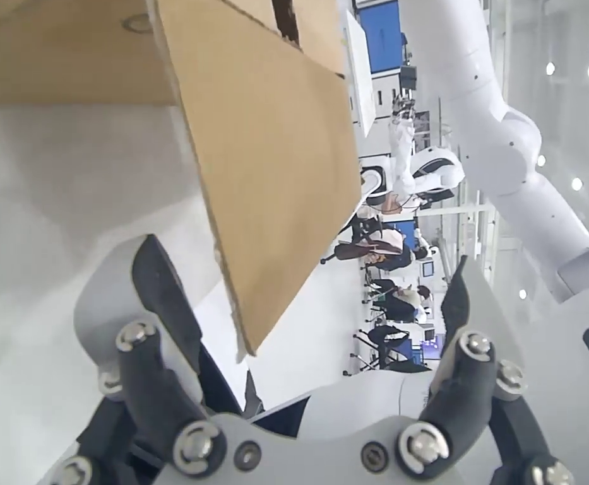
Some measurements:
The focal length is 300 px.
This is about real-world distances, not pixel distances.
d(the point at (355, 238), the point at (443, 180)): 1.164 m
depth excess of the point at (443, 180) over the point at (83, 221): 1.549 m
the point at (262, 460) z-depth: 0.061 m
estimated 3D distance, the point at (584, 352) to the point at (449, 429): 0.393 m
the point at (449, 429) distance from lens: 0.063 m
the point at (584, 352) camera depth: 0.307 m
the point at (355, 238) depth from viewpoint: 2.837 m
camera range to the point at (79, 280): 0.217 m
